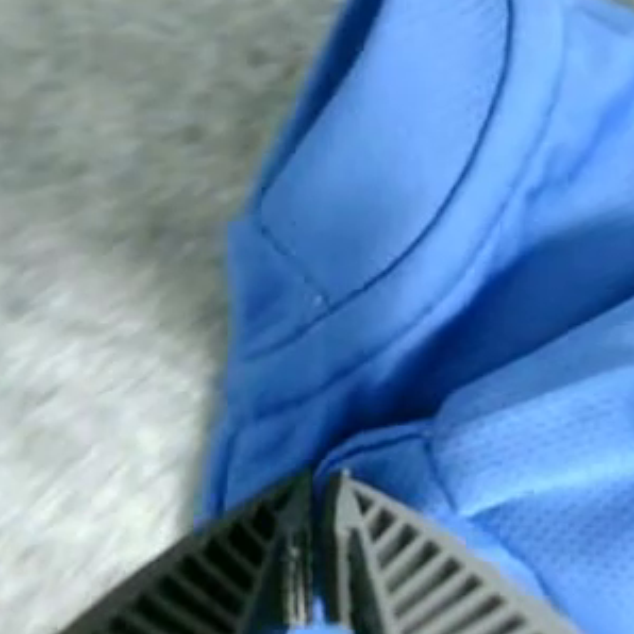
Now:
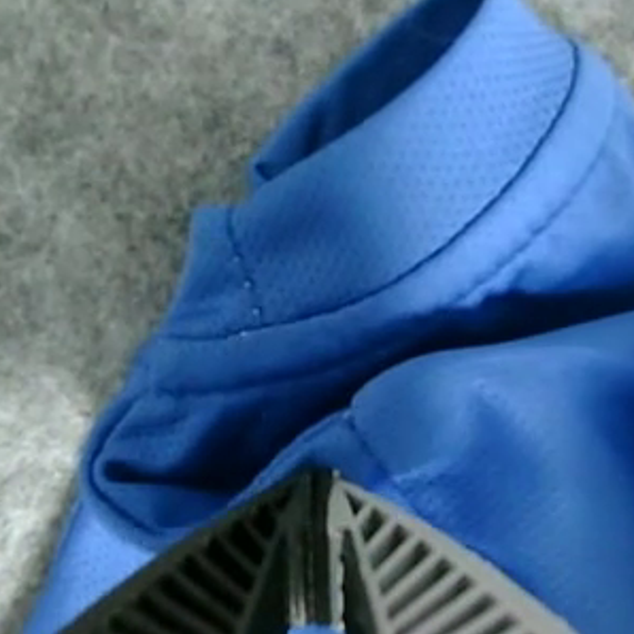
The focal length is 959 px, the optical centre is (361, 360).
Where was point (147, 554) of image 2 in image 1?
hidden
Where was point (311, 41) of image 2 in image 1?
[211, 121]
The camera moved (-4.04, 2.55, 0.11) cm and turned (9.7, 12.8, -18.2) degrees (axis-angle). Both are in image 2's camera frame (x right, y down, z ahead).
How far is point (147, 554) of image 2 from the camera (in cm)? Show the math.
Match in image 1: hidden, so can't triangulate
Estimated depth ≈ 12.8 cm
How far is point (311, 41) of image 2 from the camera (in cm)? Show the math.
Match in image 1: (211, 121)
Lens distortion: small
Without the rotation = (211, 121) rotated by (-9.7, -12.8, 18.2) degrees = (52, 208)
Disparity in x = 52 − 311 = -259 px
Pixels from centre = 52 − 361 = -309 px
Depth = (focal length × move right − pixels from centre × move ahead) / disparity = (959 × (-4.04) − (-309) × 0.11) / (-259) = (-3874.36 − (-33.99)) / (-259) = -3840.37 / (-259) = 14.8 cm
